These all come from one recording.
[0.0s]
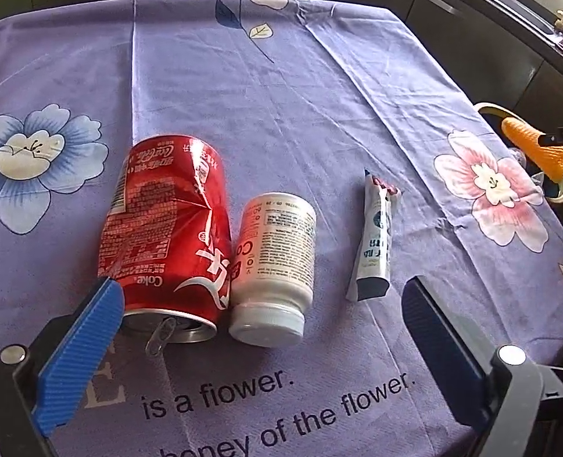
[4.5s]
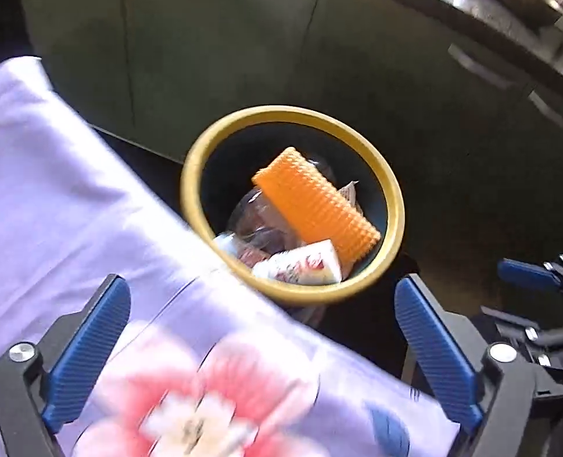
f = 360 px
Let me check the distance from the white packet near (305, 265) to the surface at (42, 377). Looks like 28.5 centimeters.
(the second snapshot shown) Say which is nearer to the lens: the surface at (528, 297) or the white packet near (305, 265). Going with the white packet near (305, 265).
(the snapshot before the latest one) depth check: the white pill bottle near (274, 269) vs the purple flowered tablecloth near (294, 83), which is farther It would be the purple flowered tablecloth.
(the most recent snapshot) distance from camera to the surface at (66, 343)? It's about 7.7 centimeters away.
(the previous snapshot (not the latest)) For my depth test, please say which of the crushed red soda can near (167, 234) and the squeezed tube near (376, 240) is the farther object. The squeezed tube is the farther one.
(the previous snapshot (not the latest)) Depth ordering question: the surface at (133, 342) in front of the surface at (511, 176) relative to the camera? Yes
